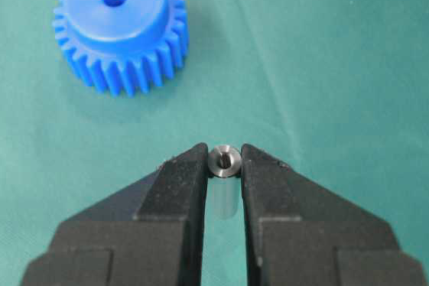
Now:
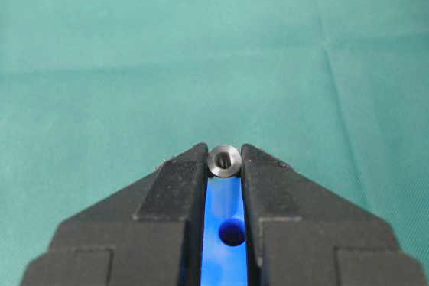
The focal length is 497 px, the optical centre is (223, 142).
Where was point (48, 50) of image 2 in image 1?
out of view
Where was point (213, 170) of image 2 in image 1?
moved
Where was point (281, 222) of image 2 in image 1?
on the gripper
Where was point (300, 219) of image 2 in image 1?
on the gripper
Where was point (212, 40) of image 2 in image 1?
out of view
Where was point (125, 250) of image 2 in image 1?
on the gripper
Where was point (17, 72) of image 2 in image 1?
out of view
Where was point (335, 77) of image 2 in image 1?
out of view
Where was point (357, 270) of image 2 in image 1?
on the gripper
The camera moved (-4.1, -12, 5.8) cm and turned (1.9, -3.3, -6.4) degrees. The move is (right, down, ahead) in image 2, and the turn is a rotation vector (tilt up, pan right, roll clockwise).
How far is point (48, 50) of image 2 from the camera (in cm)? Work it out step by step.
Match in image 1: out of view, so can't triangulate
Depth by eye ≈ 33.2 cm
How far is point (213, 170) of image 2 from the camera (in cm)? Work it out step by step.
Match in image 1: it moved, so can't triangulate
Depth by eye ≈ 14.5 cm
